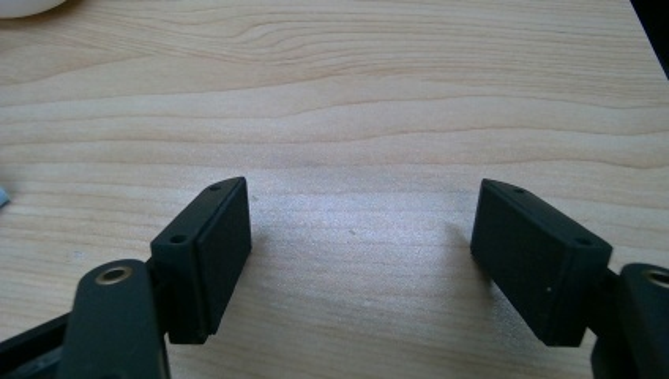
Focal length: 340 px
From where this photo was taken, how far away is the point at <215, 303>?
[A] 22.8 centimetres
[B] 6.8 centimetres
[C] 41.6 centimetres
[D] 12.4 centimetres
B
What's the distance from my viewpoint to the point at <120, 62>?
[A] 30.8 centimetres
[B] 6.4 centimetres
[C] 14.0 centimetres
C
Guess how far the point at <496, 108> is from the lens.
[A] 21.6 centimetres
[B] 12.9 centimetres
B
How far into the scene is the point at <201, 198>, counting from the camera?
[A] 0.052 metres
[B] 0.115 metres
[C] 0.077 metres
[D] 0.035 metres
C
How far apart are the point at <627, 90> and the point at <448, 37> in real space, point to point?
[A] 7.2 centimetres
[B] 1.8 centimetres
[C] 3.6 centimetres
A
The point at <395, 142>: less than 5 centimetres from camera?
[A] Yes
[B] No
B
